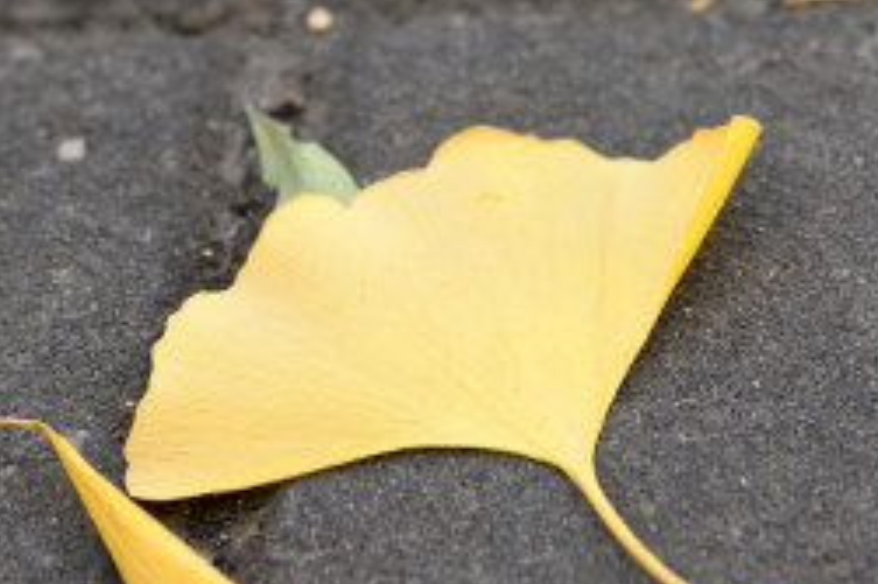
Operator: Let me know the depth of the leaf lying on stone @ (x=442, y=319).
Robot: 37.1 cm.
Operator: What's the camera depth reading for the leaf stem @ (x=666, y=571)?
Robot: 35.6 cm.
Operator: Depth of point (x=43, y=64) from the viewer?
Robot: 41.4 cm.
Operator: What's the camera's distance to point (x=806, y=438)?
Robot: 36.8 cm.
Operator: the depth at point (x=159, y=491)?
Robot: 36.6 cm.
Operator: Estimate the camera's range to point (x=501, y=92).
Robot: 40.5 cm.
Operator: Calculate the distance from the leaf stem @ (x=666, y=571) to the leaf lying on stone @ (x=442, y=319).
Robot: 3.8 cm.
